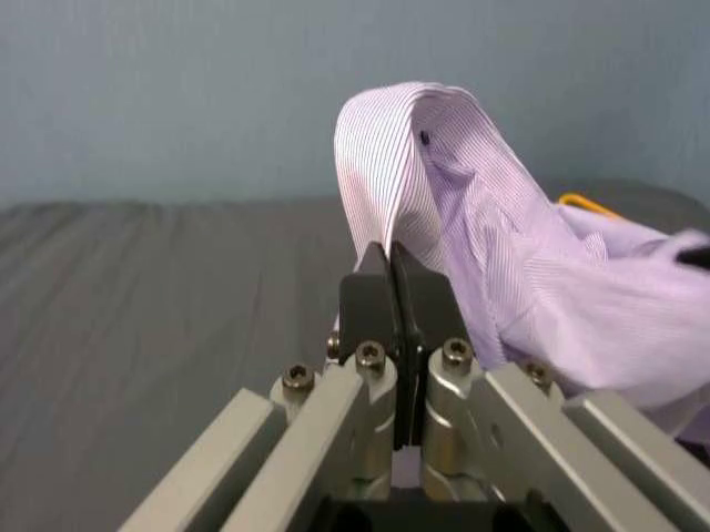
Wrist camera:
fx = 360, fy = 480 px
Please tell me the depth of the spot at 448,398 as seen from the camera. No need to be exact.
9 cm

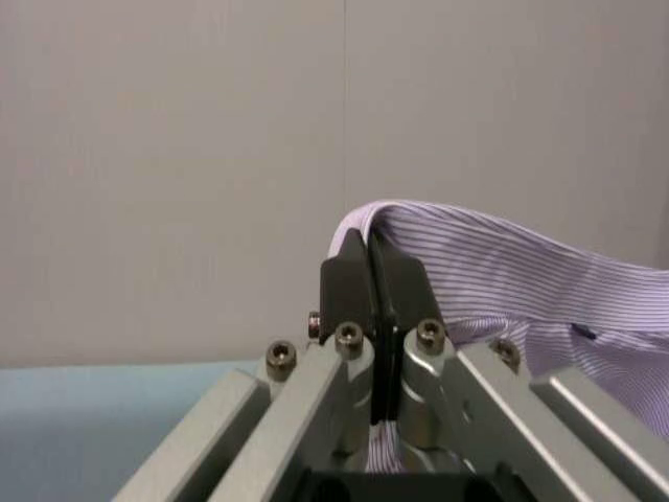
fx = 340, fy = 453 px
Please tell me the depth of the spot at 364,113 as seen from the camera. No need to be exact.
65 cm

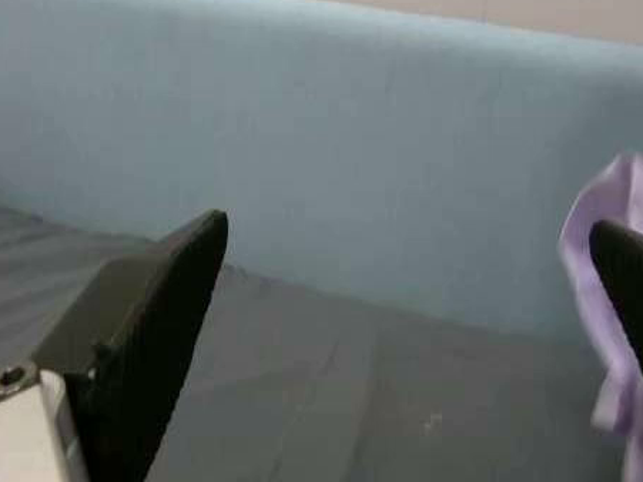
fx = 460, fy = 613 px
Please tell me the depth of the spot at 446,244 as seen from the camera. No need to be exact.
77 cm

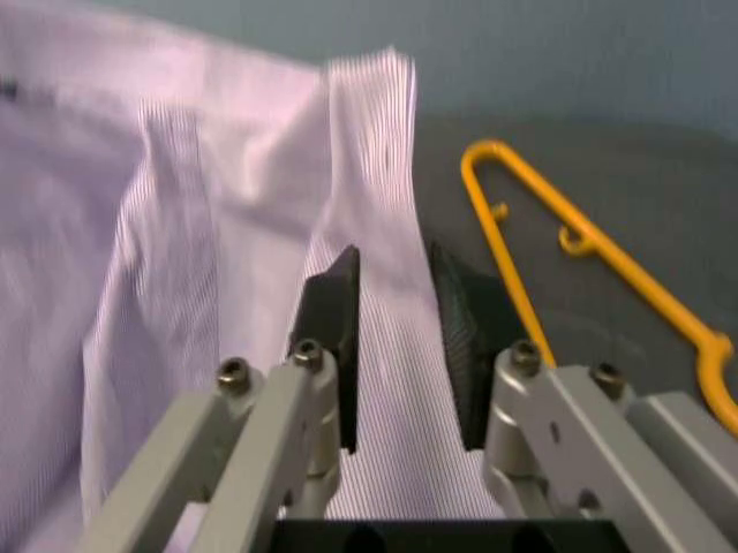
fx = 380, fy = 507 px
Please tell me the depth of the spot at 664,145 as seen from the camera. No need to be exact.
36 cm

